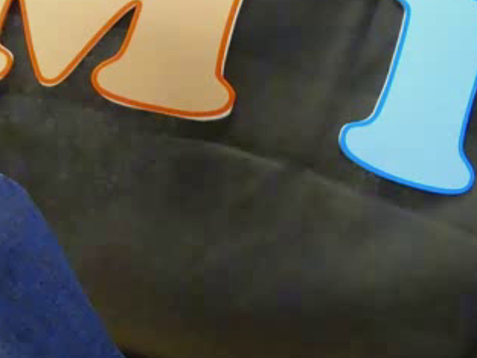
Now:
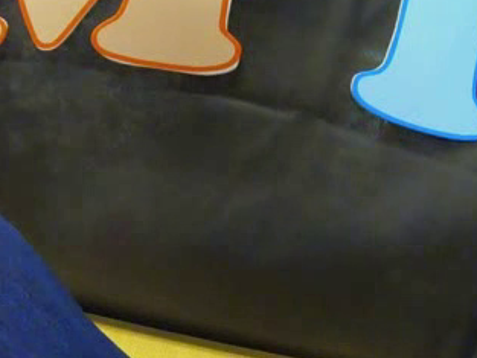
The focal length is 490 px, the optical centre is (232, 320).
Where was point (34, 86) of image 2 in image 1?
[34, 120]
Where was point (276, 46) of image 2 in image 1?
[269, 93]
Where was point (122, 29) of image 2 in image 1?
[122, 70]
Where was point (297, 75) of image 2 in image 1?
[288, 123]
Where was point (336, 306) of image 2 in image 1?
[312, 352]
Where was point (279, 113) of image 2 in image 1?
[268, 161]
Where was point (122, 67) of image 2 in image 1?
[120, 108]
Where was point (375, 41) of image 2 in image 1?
[366, 92]
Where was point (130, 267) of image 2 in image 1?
[115, 303]
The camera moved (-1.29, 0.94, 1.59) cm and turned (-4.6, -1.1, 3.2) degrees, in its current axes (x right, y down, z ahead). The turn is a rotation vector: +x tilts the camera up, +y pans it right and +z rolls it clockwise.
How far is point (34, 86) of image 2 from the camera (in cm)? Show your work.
Match in image 1: (34, 120)
Lens distortion: too large to triangulate
Depth ≈ 45.0 cm
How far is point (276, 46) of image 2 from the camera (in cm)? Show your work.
Match in image 1: (269, 93)
Lens distortion: too large to triangulate
Depth ≈ 43.7 cm
